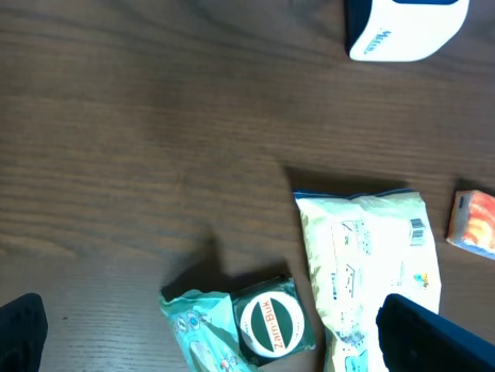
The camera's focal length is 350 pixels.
To close up the packing gap between the gripper and the barcode, which direction should the barcode be pushed, as seen from the camera, left or right?
left
If the photo were cut vertically halfway between the barcode and the small orange packet located at 494,228, would the small orange packet located at 494,228 be on the left or right piece?
right
